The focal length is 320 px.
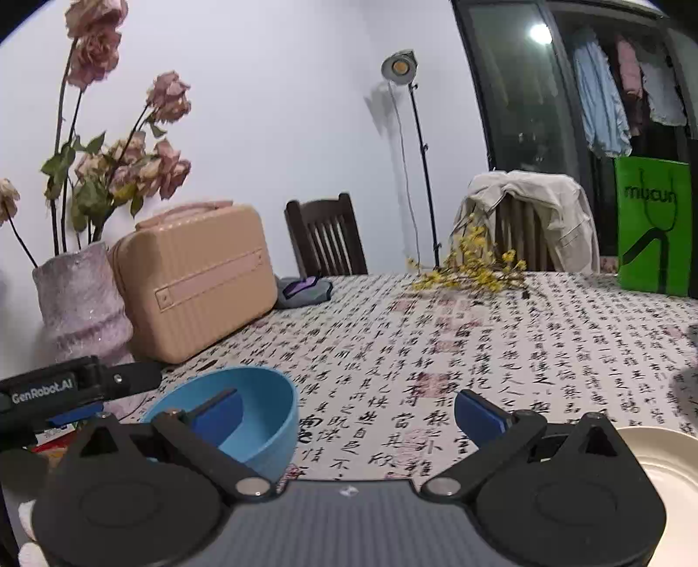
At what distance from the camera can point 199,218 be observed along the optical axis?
1.707 ft

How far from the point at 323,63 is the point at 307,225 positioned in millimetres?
874

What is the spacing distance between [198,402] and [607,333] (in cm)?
55.3

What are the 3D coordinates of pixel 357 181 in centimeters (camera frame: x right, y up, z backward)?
(3.4, 65.1, -148.7)

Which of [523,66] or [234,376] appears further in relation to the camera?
[523,66]

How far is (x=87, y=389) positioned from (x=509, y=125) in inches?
90.69

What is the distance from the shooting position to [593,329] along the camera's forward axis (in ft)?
1.291

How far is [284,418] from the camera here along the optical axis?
28.6 centimetres

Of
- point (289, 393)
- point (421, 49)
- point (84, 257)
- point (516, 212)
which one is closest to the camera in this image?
point (289, 393)

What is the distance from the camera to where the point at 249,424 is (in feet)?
1.016

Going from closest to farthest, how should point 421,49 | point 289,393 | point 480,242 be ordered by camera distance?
1. point 289,393
2. point 480,242
3. point 421,49

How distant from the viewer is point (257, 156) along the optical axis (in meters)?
0.887

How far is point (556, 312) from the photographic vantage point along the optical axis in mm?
475

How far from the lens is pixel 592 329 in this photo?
1.301 feet

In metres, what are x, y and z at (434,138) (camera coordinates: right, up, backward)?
(0.496, 1.041, -1.666)

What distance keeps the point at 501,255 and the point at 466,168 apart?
78.0 centimetres

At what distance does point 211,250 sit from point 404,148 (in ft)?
5.096

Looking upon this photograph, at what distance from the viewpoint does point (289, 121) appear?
3.317 feet

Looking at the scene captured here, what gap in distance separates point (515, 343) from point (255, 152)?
88.5 cm

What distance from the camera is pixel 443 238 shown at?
6.101 feet

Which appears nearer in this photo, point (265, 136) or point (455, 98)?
point (265, 136)

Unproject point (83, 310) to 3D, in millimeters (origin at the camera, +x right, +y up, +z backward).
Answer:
(-346, 6, -316)

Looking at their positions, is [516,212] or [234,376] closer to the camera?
[234,376]
